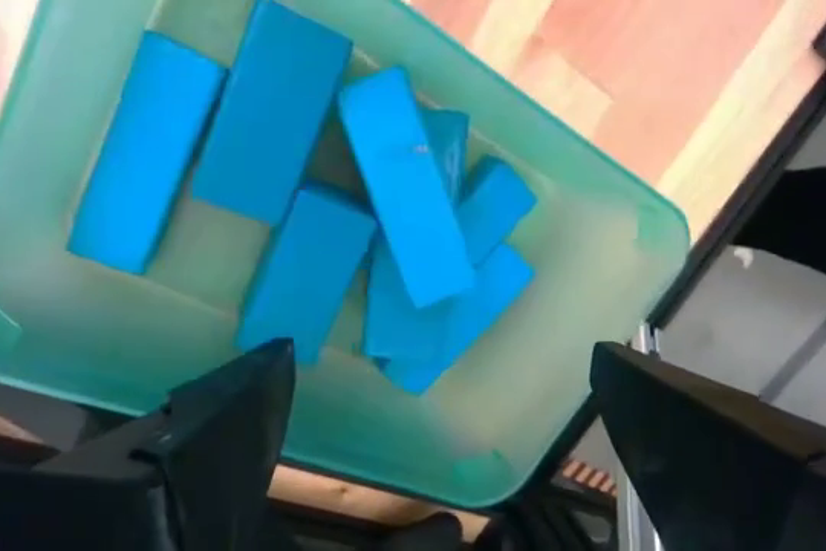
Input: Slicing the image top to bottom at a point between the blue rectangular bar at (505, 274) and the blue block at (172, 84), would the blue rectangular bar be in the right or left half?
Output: right
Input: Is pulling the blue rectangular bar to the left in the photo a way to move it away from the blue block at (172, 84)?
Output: no
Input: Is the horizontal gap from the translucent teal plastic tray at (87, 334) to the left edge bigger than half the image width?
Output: no
